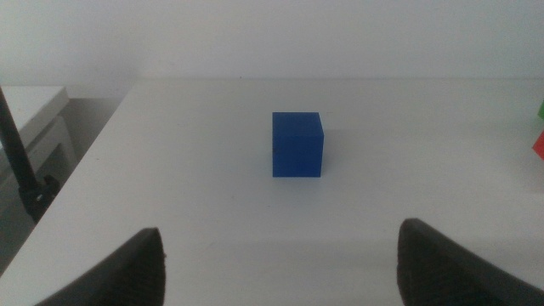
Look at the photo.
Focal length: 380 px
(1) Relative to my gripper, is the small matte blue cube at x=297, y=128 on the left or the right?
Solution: Right.
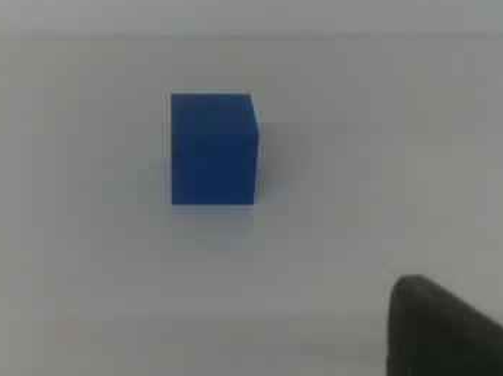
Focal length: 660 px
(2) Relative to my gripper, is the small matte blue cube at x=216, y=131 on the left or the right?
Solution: Right.
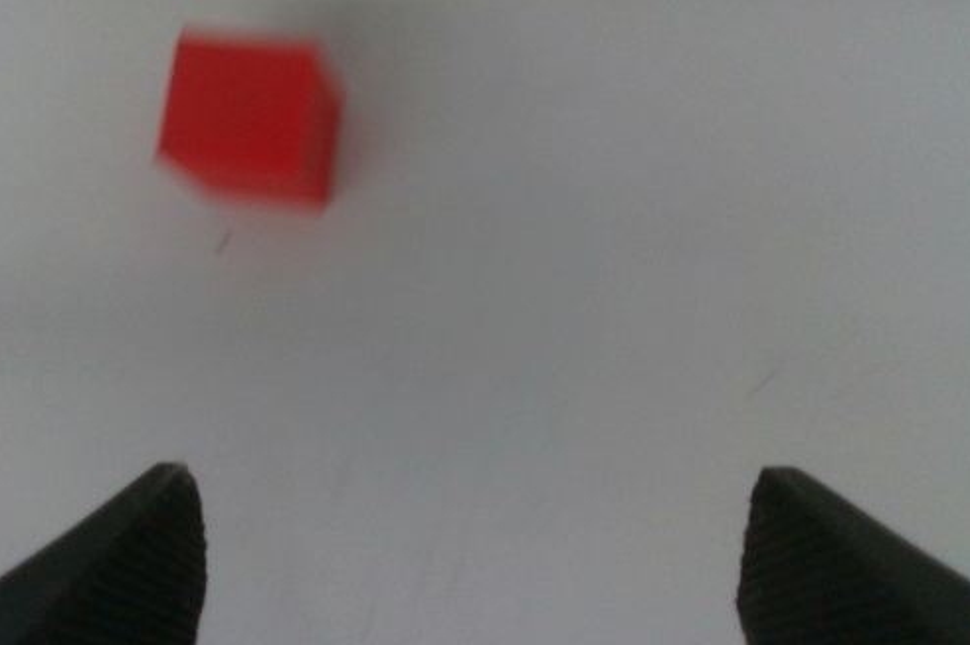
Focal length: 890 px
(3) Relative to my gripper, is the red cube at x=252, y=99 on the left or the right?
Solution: Left.
